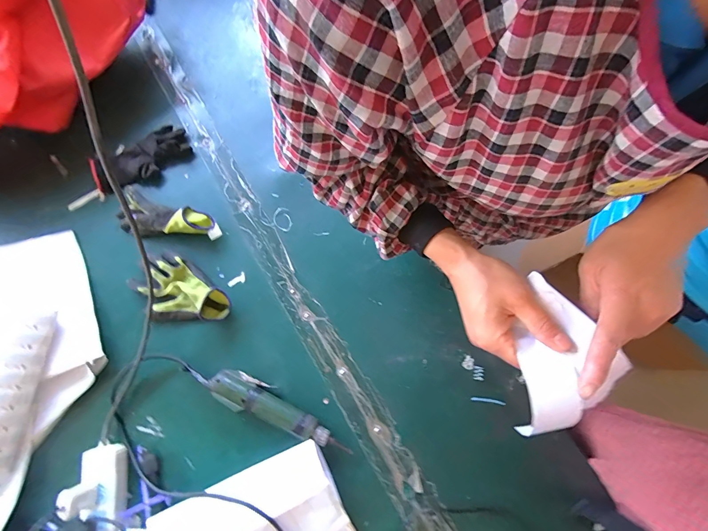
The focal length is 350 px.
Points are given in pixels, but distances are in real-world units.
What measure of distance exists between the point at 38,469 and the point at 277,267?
0.505 m

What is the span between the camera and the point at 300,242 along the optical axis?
0.665m

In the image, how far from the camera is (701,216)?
0.281 m

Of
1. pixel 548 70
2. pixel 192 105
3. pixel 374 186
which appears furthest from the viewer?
pixel 192 105

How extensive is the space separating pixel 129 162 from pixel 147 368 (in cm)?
40.8

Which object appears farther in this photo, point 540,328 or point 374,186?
point 374,186

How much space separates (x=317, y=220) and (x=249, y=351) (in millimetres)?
271

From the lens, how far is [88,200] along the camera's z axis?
2.298 feet

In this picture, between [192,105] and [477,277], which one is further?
[192,105]

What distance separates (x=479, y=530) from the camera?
53.0cm

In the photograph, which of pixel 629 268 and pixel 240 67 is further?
pixel 240 67

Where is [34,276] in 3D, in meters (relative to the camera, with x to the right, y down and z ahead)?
(-0.589, 0.021, 0.640)

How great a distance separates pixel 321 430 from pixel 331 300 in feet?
0.709

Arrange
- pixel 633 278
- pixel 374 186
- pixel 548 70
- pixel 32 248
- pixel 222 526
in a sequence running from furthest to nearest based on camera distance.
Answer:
pixel 32 248, pixel 222 526, pixel 374 186, pixel 633 278, pixel 548 70

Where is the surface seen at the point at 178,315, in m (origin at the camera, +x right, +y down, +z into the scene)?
(-0.314, 0.090, 0.622)

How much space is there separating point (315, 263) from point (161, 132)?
0.426m

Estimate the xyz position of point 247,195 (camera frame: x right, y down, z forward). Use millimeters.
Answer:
(-216, -142, 702)

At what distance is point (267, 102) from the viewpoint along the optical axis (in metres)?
0.789

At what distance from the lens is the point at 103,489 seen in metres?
0.540

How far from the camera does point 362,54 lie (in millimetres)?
174

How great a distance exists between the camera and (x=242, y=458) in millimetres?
569

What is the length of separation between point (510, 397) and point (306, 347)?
0.358 metres

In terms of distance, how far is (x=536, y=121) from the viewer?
0.661ft
